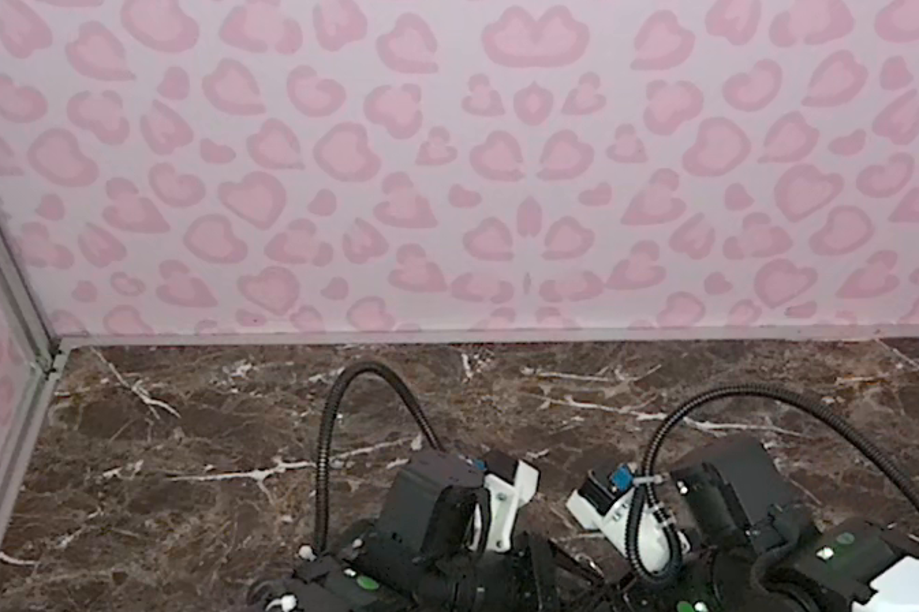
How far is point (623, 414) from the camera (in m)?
1.154
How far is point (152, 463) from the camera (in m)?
1.123
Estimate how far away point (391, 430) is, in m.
1.144
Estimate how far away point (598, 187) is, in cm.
111.1
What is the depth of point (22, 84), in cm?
100.8
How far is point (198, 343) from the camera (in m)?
1.235
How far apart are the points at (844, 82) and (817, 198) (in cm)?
14.0
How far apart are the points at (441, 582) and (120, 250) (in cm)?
65.0
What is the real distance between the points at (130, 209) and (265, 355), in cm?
22.5
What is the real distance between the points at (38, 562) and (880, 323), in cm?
100.2
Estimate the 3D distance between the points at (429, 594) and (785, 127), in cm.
64.7
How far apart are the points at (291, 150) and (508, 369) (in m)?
0.349
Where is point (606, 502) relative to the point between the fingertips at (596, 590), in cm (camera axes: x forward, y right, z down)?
-10.2, -0.4, -8.2
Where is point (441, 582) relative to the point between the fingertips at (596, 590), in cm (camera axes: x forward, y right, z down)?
-11.2, -12.5, -2.4
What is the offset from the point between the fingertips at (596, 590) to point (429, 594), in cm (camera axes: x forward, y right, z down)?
-11.8, -13.3, -1.6
